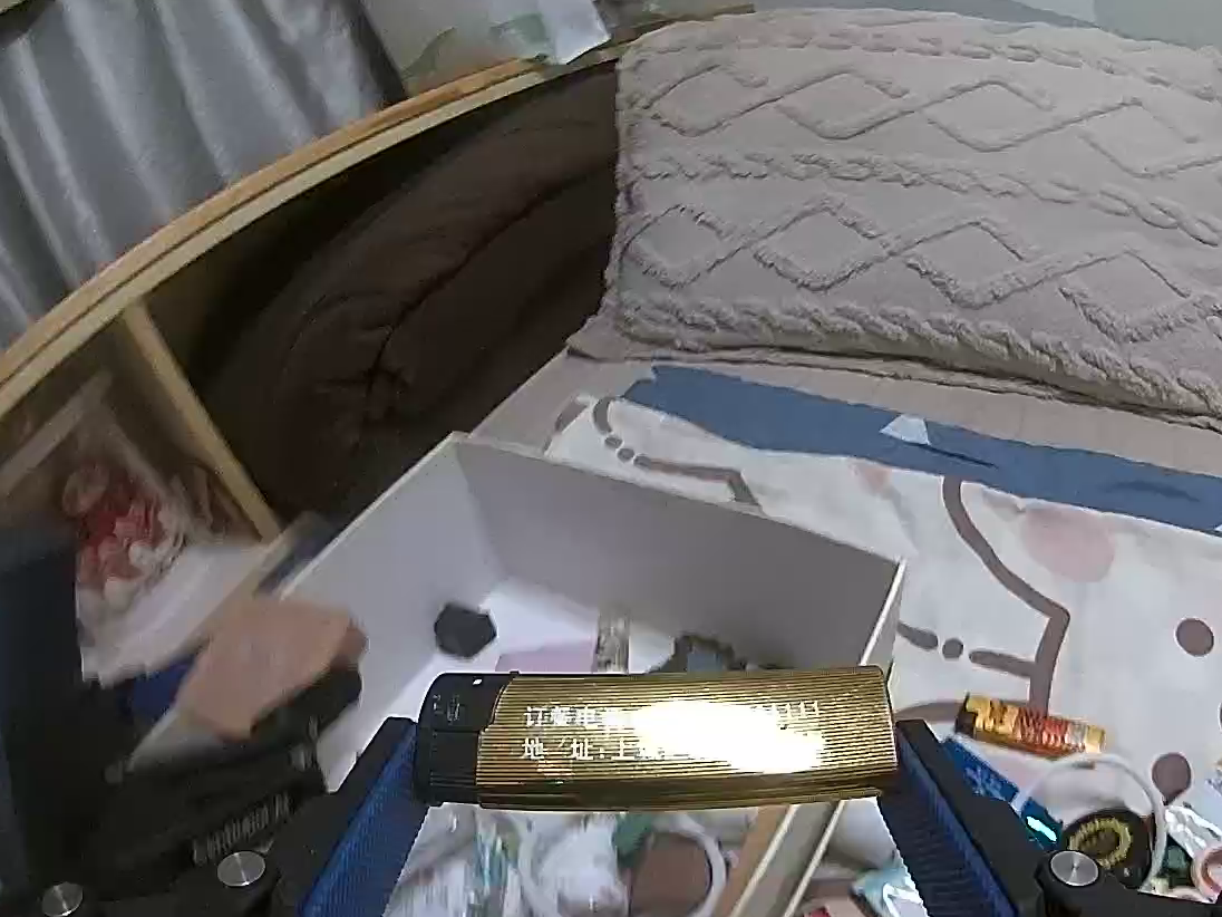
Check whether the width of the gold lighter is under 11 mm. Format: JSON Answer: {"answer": false}
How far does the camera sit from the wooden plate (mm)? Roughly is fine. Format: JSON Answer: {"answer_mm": 231}
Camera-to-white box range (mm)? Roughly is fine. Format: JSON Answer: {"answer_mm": 338}
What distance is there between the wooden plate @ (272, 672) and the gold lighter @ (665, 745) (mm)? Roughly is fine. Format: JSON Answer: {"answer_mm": 195}
